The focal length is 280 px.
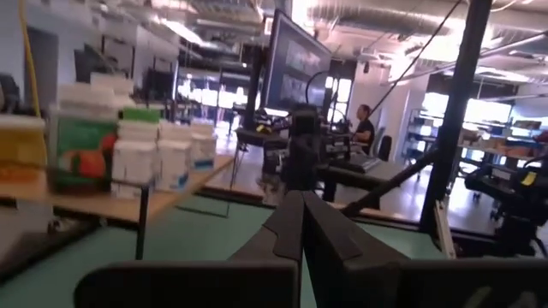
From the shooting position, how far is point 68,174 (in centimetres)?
27.2

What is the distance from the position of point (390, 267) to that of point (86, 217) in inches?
11.69

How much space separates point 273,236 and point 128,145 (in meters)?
0.26

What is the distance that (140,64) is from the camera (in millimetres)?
4298

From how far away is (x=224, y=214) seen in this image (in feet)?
2.18

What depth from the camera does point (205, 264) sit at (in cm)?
3.6

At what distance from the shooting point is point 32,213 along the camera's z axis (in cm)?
26.1

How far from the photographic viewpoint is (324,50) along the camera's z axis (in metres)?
1.62

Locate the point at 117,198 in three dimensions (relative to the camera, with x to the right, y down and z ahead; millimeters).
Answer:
(-165, 44, 287)

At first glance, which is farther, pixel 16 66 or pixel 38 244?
pixel 16 66

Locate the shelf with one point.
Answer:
(86, 201)

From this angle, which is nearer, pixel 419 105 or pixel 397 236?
pixel 397 236

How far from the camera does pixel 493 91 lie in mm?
4022

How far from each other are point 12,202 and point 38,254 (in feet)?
0.66

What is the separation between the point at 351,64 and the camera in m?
4.17

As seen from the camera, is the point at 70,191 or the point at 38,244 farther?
the point at 38,244

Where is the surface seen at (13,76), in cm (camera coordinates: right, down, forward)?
(-386.6, -117.7, 403.5)

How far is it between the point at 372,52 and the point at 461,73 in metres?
3.99
